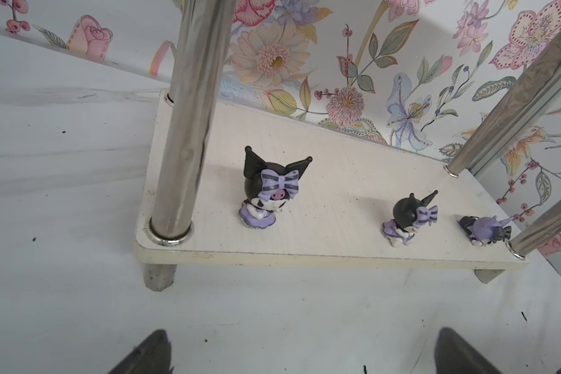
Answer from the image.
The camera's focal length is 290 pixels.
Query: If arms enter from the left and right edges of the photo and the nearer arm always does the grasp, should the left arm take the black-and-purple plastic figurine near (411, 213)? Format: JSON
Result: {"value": "no"}
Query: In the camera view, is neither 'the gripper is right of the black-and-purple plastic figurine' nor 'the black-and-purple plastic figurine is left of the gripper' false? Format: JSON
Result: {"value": "no"}
